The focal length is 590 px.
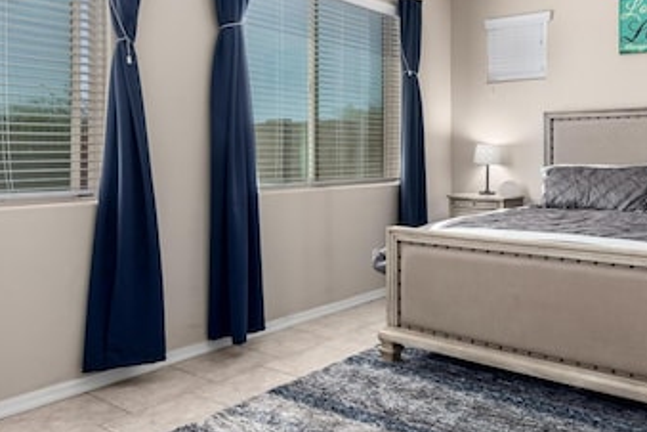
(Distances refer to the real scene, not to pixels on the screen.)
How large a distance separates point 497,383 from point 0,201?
92.9 inches

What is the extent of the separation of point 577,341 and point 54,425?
86.3 inches

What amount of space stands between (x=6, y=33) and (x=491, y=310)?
2464 mm

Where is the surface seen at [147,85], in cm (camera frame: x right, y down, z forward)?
(-87, -68, 311)

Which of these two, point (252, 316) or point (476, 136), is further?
point (476, 136)

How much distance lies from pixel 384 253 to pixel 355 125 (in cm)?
150

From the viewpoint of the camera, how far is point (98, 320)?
9.77 feet

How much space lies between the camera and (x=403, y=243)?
3.05 metres

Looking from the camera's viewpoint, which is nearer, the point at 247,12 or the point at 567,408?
the point at 567,408

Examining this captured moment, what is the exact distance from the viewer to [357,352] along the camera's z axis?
11.0 ft

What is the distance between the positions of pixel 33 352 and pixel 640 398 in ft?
8.42

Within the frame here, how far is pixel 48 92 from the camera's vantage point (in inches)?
112

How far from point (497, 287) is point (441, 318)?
1.18ft

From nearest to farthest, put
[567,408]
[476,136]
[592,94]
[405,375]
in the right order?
1. [567,408]
2. [405,375]
3. [592,94]
4. [476,136]

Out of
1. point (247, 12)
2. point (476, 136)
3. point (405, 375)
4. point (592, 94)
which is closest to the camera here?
point (405, 375)

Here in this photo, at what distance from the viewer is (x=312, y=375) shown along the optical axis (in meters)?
3.04

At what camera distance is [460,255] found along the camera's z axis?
280 centimetres

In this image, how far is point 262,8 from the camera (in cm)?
368

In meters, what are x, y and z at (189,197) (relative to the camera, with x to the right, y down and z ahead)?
(-0.70, -0.11, 3.35)

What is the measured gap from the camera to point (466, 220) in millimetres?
3280

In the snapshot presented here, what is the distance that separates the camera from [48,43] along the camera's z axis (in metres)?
2.82

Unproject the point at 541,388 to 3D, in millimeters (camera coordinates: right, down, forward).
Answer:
(1025, 803, 2697)

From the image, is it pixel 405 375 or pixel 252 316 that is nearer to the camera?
pixel 405 375
